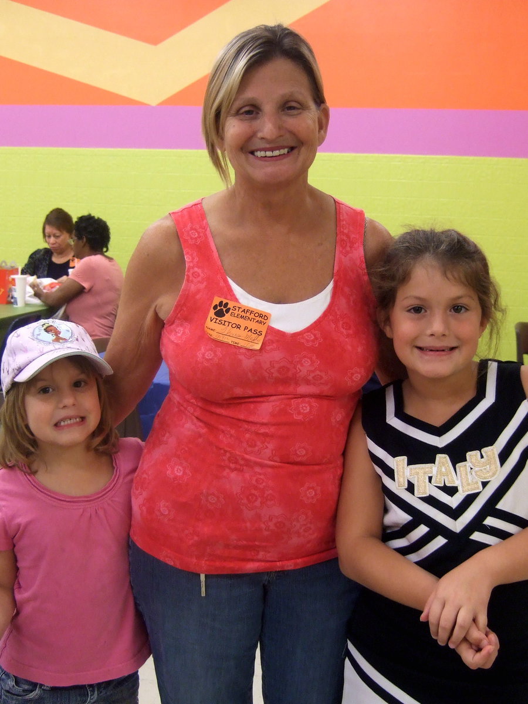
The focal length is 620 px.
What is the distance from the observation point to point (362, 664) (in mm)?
1155

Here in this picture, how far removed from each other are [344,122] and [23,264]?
10.5 ft

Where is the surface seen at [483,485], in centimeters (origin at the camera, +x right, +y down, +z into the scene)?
(39, 23, 109)

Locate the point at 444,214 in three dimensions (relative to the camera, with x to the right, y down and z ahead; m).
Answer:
(1.44, -1.09, 4.95)

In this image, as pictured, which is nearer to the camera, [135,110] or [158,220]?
[158,220]

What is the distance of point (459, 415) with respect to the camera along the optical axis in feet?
3.80

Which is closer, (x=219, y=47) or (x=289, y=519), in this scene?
(x=289, y=519)

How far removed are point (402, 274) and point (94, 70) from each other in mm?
5106

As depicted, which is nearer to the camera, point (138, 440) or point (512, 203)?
point (138, 440)

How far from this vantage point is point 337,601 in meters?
1.21

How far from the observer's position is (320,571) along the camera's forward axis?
1.20 m

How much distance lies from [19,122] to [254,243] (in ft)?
17.2

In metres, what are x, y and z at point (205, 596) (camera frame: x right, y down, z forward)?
(-0.11, 0.46, 1.16)

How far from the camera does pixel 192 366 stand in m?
1.15

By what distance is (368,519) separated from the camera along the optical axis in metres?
1.15

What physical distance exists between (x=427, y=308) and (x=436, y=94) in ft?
13.8

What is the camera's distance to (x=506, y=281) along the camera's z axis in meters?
4.87

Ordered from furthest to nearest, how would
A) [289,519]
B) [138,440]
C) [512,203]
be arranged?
1. [512,203]
2. [138,440]
3. [289,519]

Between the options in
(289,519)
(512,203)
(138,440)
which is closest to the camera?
(289,519)

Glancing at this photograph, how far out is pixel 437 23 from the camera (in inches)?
187

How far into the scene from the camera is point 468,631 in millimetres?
950

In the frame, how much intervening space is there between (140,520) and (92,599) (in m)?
0.21

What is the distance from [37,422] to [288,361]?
553mm
